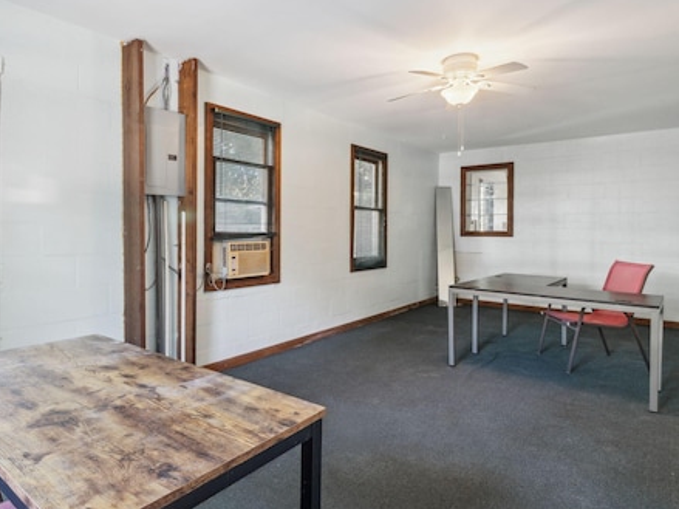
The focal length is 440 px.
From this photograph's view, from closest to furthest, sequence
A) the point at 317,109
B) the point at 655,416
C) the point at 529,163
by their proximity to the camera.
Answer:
the point at 655,416 → the point at 317,109 → the point at 529,163

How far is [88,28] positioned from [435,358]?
3.78 meters

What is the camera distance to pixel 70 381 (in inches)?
49.0

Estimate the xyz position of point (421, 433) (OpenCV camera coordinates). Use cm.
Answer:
(47, 106, 266)

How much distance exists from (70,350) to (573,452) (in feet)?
8.37

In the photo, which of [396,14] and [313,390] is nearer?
[396,14]

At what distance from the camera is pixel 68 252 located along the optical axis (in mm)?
2579

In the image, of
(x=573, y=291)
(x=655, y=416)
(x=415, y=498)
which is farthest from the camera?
(x=573, y=291)

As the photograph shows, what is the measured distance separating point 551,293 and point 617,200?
3222 mm

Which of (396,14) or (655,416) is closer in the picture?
(396,14)

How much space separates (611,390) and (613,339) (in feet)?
5.82

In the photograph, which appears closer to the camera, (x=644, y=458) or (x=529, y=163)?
(x=644, y=458)

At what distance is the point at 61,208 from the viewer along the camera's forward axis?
2529mm

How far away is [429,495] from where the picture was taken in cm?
205

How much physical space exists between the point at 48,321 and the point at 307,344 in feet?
8.19

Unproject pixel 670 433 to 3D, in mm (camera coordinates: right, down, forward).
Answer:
(1911, 1045, 2781)

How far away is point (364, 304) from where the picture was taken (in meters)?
5.46

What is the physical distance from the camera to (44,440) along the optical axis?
0.90 metres

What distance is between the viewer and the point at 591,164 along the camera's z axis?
20.0ft

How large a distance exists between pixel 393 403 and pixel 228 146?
2448 mm

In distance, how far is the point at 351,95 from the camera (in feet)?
13.2

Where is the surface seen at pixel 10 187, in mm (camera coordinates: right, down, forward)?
(-1883, -380, 2308)

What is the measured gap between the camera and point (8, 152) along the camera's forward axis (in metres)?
2.29
